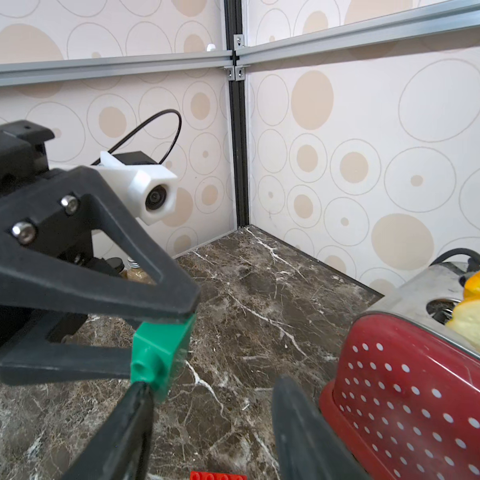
Q: Figure out the three-component gripper-frame offset to the brick at x=161, y=358. Measure in cm.
A: left 1.8, up 1.3 and forward 0.2
